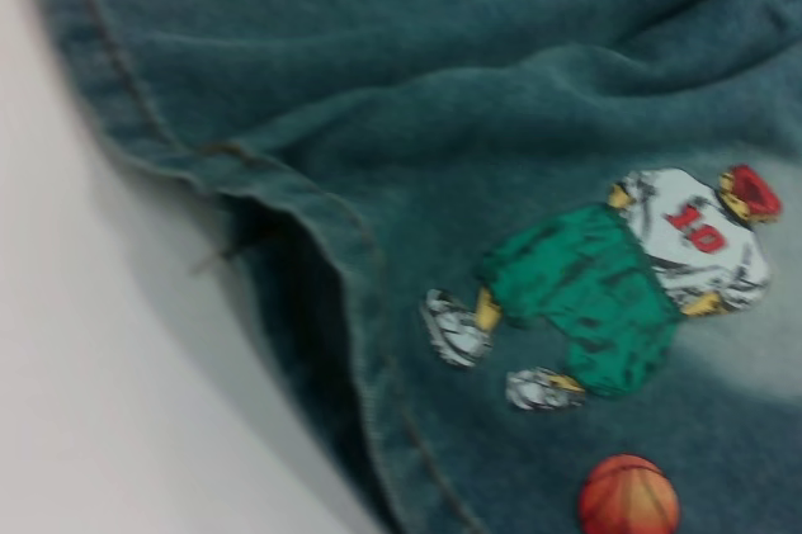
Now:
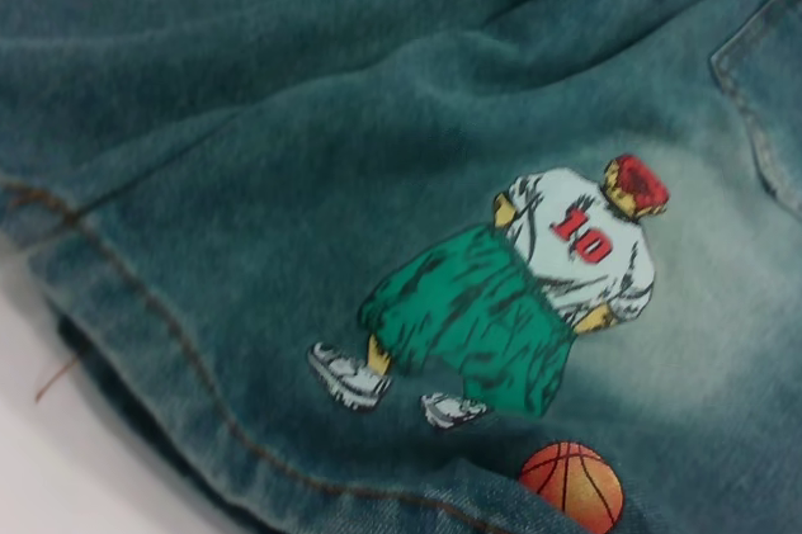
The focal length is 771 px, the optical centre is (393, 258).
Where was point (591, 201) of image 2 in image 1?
[706, 201]
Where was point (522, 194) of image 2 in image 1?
[638, 186]
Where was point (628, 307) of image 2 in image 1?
[741, 298]
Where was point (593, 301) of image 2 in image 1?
[704, 287]
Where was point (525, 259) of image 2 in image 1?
[639, 239]
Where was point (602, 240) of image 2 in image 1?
[714, 235]
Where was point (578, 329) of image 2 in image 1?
[686, 311]
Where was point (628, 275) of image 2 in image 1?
[741, 270]
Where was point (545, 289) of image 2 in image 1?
[656, 270]
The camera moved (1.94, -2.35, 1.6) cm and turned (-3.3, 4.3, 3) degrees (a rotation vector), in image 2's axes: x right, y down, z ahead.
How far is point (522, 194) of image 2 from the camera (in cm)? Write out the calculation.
In image 1: (638, 186)
Lens distortion: small
With the camera's turn undone = (638, 186) rotated by (3.3, -4.3, -3) degrees = (572, 132)
Disparity in y = 132 − 194 = -62 px
Pixels from centre = 132 − 258 = -126 px
Depth = (focal length × move down − pixels from centre × move ahead) / disparity = (771 × (-2.35) − (-126) × 1.6) / (-62) = (-1811.85 − (-201.6)) / (-62) = -1610.25 / (-62) = 26.0 cm
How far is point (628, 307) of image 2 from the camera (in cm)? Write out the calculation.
In image 1: (741, 298)
Lens distortion: small
With the camera's turn undone = (741, 298) rotated by (3.3, -4.3, -3) degrees = (674, 237)
Disparity in y = 237 − 307 = -70 px
Pixels from centre = 237 − 258 = -21 px
Depth = (focal length × move down − pixels from centre × move ahead) / disparity = (771 × (-2.35) − (-21) × 1.6) / (-70) = (-1811.85 − (-33.6)) / (-70) = -1778.25 / (-70) = 25.4 cm
